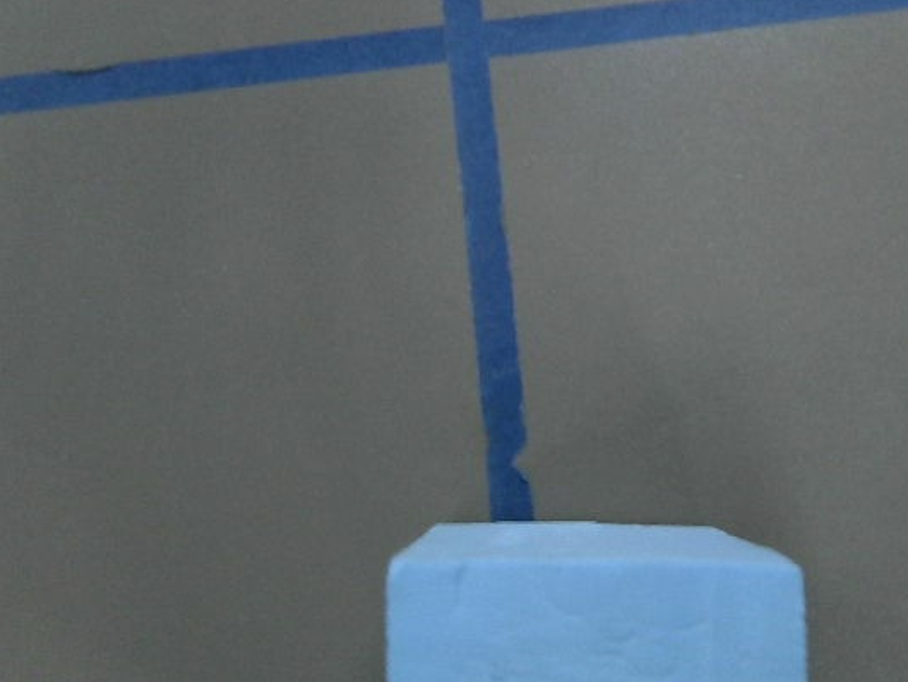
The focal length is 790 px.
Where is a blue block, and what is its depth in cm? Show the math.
Pixel: (526, 624)
Edge pixels: (388, 625), (804, 625)
Apparent span = 804 − 388 = 416 px
Real span ≈ 6.2 cm
Depth = focal length × real span ÷ apparent span = 790 × 6.2 ÷ 416 = 11.8 cm
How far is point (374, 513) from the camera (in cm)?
18.1
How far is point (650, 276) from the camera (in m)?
0.188
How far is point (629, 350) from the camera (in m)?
0.186
